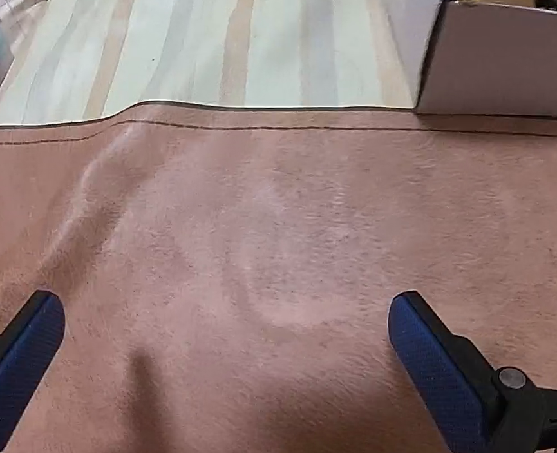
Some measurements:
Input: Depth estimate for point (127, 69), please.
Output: About 19.6 cm
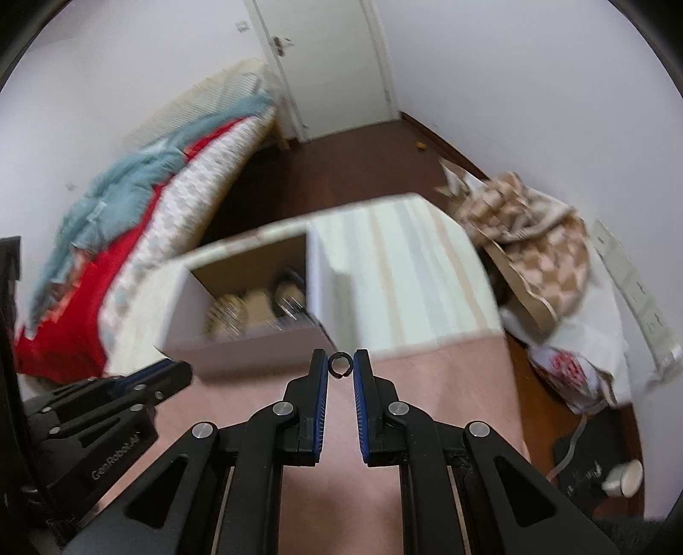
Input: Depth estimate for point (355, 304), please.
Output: About 27.7 cm
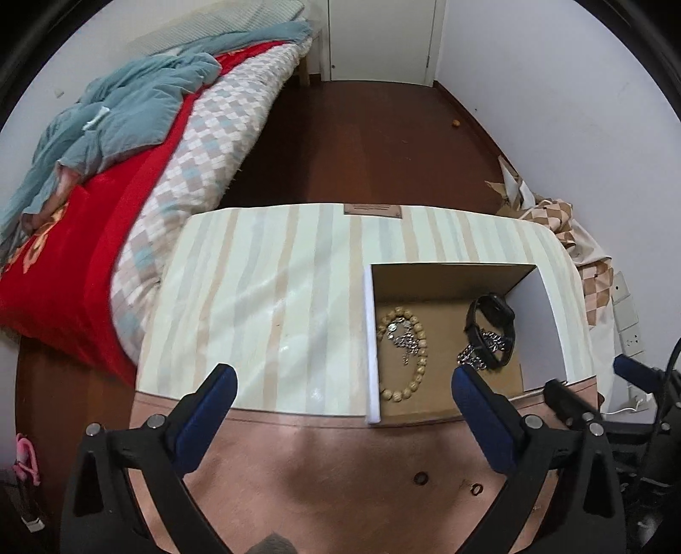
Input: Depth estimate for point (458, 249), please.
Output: About 29.4 cm
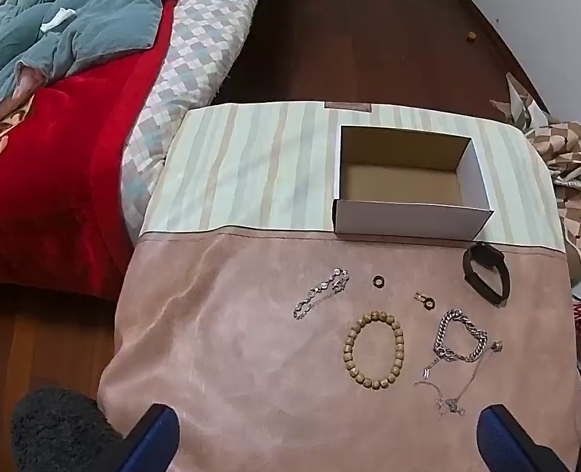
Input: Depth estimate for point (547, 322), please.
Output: About 35.3 cm
